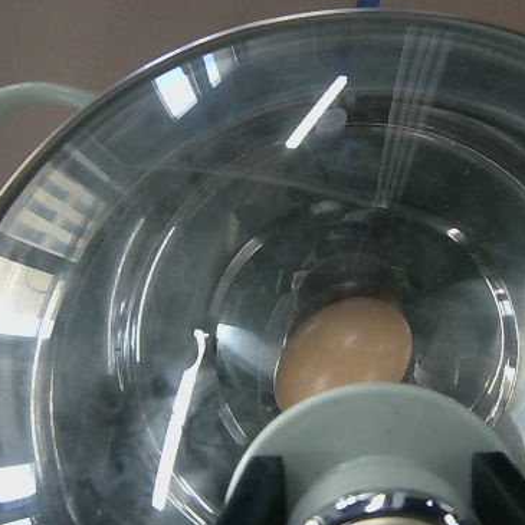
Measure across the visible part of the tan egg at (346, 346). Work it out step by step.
Actual span ≈ 5.4 cm
Endpoints: (277, 363), (410, 331)
Span in the image = √((410 − 277)² + (363 − 331)²) = 137 px
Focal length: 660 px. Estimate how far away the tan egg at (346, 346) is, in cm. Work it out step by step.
Distance from the camera = focal length × actual span / span in the image = 660 × 5.4 / 137 = 26.0 cm
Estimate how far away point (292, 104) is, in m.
0.201
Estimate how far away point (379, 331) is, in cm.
26.1
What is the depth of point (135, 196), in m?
0.201
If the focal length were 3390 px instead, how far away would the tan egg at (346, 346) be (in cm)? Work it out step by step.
Distance from the camera = focal length × actual span / span in the image = 3390 × 5.4 / 137 = 133.6 cm
